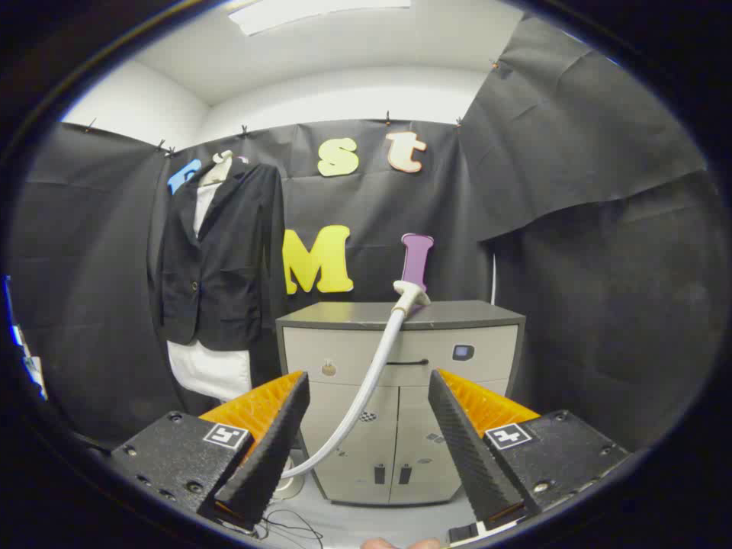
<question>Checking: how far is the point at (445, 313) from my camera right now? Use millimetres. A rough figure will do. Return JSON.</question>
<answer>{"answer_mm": 545}</answer>
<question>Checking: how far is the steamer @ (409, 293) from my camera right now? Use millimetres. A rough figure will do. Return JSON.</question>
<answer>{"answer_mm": 556}</answer>
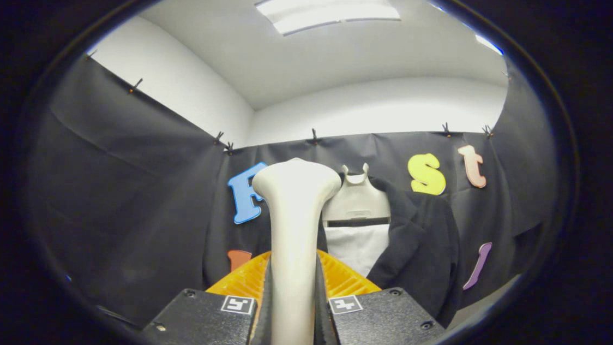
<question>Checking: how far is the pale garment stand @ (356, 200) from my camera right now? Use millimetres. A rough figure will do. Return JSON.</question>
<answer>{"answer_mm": 327}</answer>
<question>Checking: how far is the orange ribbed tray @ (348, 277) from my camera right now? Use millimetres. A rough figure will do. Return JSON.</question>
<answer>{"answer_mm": 87}</answer>
